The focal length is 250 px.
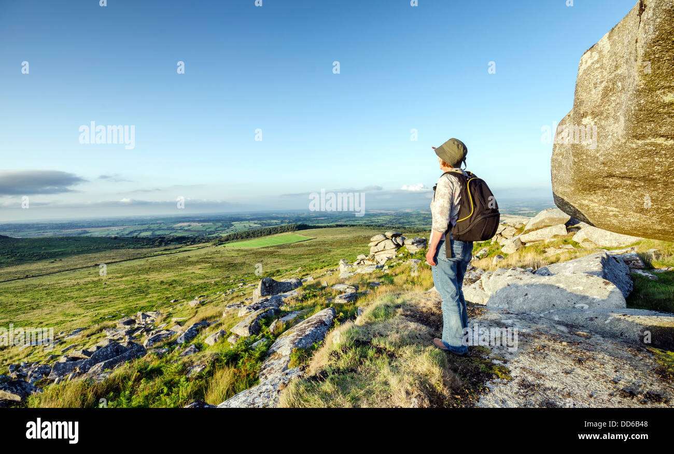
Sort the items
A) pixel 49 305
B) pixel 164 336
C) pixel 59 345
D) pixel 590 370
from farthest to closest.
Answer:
1. pixel 49 305
2. pixel 59 345
3. pixel 164 336
4. pixel 590 370

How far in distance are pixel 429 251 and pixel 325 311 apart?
5000 millimetres

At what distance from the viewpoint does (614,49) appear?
4.27 metres

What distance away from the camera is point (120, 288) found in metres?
50.2

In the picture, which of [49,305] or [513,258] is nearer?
[513,258]

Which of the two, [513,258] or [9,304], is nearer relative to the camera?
[513,258]

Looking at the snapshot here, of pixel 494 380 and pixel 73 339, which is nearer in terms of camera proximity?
pixel 494 380

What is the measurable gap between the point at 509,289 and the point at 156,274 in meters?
76.9

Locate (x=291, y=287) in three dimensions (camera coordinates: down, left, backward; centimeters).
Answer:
(461, 346, -1878)

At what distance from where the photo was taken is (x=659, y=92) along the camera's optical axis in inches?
134

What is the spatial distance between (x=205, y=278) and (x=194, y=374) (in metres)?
53.7

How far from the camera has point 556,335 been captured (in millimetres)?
5043

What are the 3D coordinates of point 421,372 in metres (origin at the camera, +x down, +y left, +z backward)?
(2.26, -1.30, -3.80)

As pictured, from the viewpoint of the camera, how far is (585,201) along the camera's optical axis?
5.42m

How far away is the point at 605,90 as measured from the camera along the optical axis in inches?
175

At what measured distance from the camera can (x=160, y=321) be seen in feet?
66.5

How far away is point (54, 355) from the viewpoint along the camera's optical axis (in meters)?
13.7

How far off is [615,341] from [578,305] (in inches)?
91.1

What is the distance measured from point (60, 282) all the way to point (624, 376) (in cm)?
9580

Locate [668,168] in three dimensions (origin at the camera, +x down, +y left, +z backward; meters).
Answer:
(-0.94, -5.31, -3.95)

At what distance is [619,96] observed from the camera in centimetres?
416
